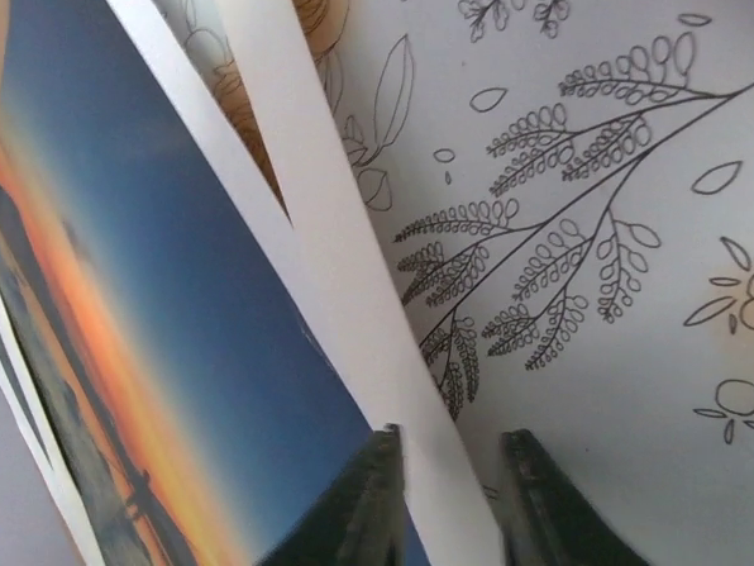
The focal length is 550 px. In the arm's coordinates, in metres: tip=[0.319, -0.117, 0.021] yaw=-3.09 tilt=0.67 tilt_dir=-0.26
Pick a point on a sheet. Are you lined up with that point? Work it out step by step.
Sheet: at (661, 138)
Where the gripper would land if it went straight down: (491, 427)
Offset right in the image: about 0.028 m
Offset up in the image: about 0.054 m
Image right, in the arm's axes = (cos(yaw), sin(yaw)) = (cos(-3.09), sin(-3.09)) = (-0.999, -0.052)
Image up, in the arm's axes = (-sin(yaw), cos(yaw)) = (0.052, -0.999)
Move = offset right * image right + offset up * image up = 0.028 * (-0.999, -0.052) + 0.054 * (0.052, -0.999) = (-0.025, -0.055) m
Target = tip + move = (0.319, -0.117) + (-0.025, -0.055) = (0.294, -0.172) m
Distance to move = sqrt((-0.025)^2 + (-0.055)^2) = 0.060 m
Lined up (within 0.02 m)? 0.060 >= 0.02, so no
